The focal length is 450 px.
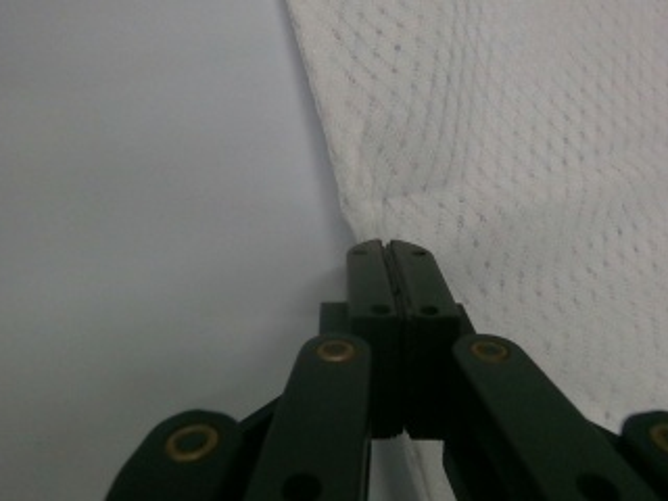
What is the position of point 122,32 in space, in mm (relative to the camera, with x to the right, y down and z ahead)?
(-53, -55, 115)

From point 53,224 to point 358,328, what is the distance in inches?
3.08

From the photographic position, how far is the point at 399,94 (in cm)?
11.1

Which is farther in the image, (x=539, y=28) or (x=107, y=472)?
(x=539, y=28)

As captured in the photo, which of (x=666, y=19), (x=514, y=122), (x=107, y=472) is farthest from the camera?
(x=666, y=19)

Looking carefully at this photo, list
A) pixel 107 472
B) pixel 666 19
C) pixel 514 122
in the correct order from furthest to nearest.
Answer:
1. pixel 666 19
2. pixel 514 122
3. pixel 107 472

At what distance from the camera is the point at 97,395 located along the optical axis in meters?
0.104

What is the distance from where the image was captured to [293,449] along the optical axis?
0.053 m

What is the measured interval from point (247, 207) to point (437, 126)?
0.052 metres

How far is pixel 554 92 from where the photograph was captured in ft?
0.429

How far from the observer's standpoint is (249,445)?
0.062m

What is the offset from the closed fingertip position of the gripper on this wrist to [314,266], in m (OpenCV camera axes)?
(-0.017, -0.003, 0.005)

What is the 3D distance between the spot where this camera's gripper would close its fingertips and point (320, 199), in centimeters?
2.6

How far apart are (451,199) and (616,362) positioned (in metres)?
0.066

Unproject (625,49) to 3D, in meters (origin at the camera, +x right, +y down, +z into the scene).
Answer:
(0.093, -0.064, 0.141)

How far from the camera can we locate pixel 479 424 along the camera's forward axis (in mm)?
61

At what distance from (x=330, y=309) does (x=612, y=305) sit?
0.289 feet

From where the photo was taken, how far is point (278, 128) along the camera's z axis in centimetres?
12.1

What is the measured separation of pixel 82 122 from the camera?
0.110 metres

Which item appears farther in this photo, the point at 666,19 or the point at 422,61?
the point at 666,19

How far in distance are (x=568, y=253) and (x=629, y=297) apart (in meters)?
0.025

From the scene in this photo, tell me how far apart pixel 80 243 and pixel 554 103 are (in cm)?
13.2

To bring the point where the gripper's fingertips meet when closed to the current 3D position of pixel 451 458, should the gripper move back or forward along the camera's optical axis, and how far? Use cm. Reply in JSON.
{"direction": "back", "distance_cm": 4.0}

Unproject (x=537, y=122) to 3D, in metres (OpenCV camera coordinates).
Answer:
(0.058, -0.036, 0.127)

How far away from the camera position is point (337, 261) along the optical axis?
0.385 ft

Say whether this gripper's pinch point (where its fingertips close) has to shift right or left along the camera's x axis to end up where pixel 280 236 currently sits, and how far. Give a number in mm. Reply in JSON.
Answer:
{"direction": "left", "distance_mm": 25}
